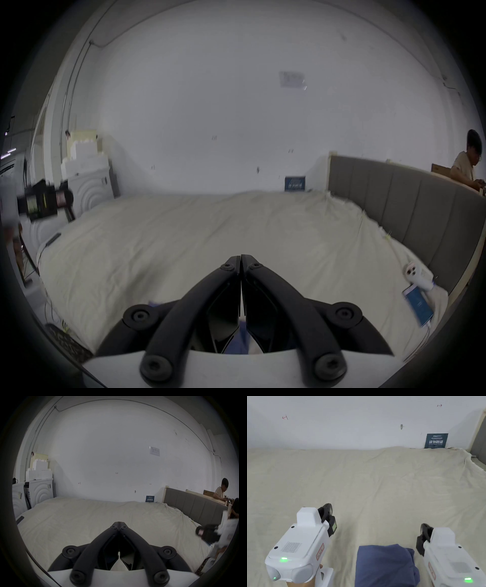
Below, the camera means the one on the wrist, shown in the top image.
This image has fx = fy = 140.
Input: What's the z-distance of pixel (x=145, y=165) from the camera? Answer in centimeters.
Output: I'd say 118.5 cm.
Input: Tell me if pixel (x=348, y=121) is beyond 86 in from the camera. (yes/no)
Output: No.
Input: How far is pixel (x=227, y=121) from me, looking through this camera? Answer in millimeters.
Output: Estimated at 1044 mm.
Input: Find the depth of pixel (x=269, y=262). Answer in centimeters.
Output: Roughly 40.6 cm.
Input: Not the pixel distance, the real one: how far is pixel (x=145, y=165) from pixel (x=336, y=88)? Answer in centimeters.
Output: My estimate is 194.8 cm.
